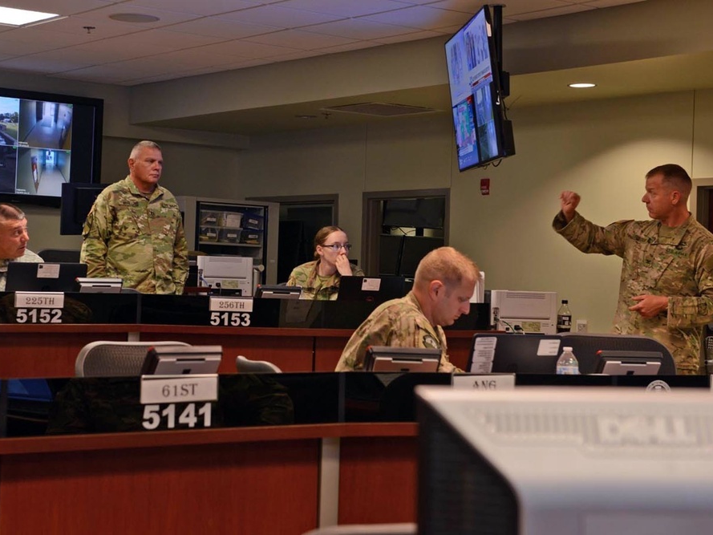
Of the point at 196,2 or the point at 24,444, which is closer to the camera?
the point at 24,444

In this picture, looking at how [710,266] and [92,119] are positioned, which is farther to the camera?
[92,119]

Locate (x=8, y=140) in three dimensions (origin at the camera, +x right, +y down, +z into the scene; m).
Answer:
(-3.23, -1.18, 9.81)

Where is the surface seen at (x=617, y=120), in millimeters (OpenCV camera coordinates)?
(1941, -1090, 7868)

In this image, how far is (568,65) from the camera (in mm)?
6803

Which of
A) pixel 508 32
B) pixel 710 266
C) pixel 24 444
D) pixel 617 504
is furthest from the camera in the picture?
pixel 508 32

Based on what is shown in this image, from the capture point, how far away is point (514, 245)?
8693mm

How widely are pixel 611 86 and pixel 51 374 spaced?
14.4 feet

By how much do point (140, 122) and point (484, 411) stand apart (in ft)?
34.1

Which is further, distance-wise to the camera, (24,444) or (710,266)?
(710,266)

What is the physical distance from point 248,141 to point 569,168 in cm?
439

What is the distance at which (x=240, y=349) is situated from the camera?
17.9ft

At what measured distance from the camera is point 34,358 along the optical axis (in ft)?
16.2

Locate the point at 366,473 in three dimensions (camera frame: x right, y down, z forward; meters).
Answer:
(0.02, 0.50, 2.58)

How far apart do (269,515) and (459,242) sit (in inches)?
271

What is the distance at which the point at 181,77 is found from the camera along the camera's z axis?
10087mm

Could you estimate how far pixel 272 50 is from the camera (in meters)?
8.48

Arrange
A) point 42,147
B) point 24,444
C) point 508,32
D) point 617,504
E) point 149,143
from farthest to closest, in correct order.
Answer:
point 42,147, point 508,32, point 149,143, point 24,444, point 617,504

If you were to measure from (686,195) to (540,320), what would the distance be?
202 cm

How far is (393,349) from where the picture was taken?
265 cm

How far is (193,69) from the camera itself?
31.5 feet

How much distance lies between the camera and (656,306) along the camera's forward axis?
4.53m

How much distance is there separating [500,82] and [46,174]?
5415 millimetres
